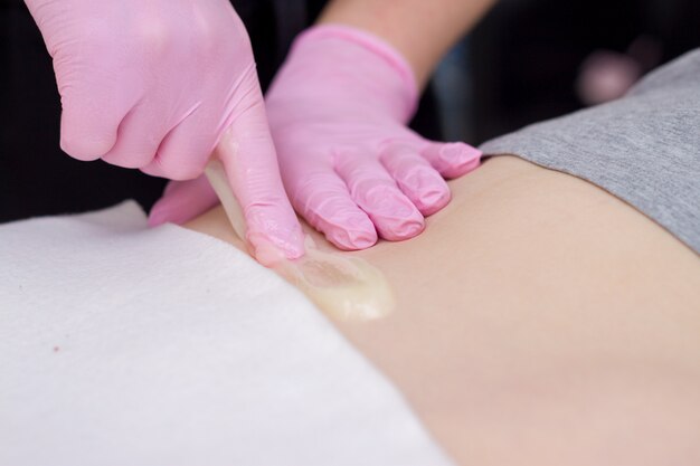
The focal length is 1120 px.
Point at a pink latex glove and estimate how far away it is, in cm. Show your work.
Pixel: (355, 140)
Endpoints: (299, 37), (406, 238)
Size in the image = sqrt((406 - 299)^2 + (238 - 37)^2) = 228 px
Actual size: about 14.5 cm
Distance from the camera = focal length * actual size / size in the image = 1120 * 14.5 / 228 = 71.2 cm
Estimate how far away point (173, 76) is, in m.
0.63
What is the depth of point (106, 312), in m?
0.56
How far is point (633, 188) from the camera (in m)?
0.58
